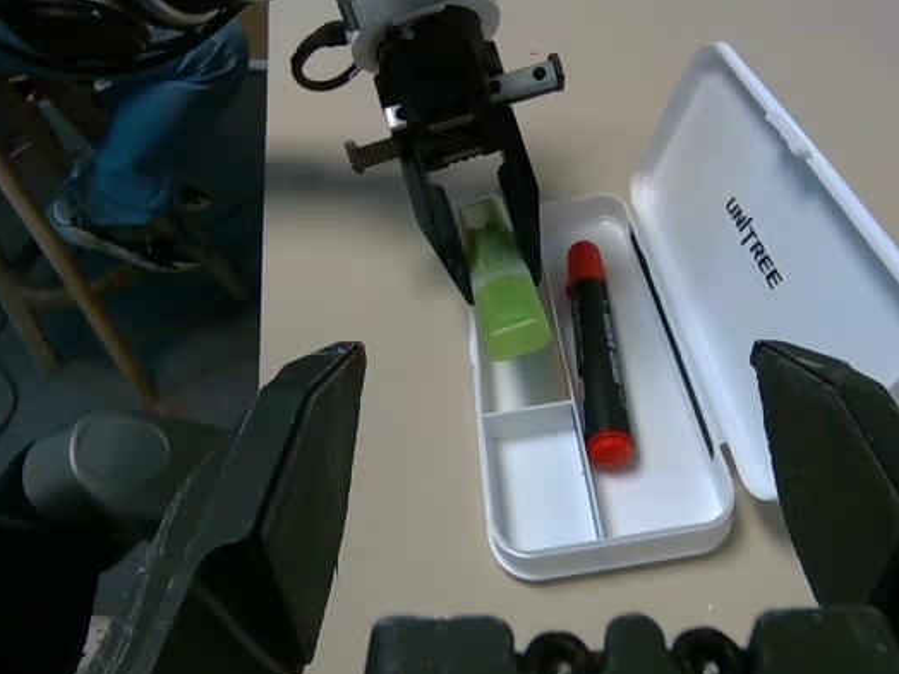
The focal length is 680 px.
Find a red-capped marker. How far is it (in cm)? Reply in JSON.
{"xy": [609, 443], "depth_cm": 24.8}
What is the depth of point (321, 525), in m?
0.09
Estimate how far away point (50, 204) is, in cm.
127.8
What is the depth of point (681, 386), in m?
0.28
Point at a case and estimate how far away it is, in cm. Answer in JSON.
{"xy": [747, 246], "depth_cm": 26.2}
